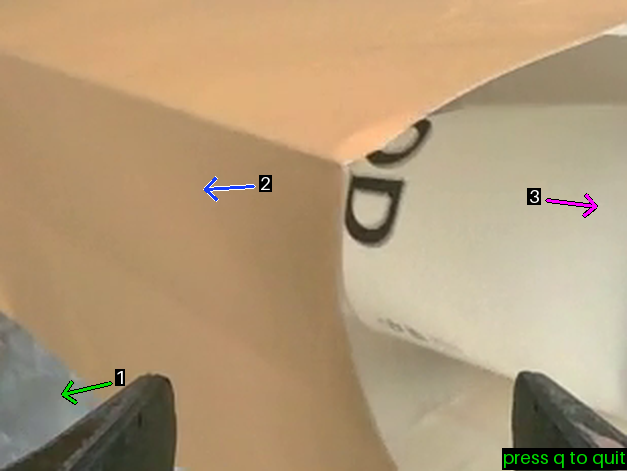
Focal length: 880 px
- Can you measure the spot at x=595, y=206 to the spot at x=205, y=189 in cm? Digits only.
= 8.9
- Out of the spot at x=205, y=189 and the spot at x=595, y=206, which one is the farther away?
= spot at x=595, y=206
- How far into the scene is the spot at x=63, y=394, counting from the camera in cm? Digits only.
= 39.1
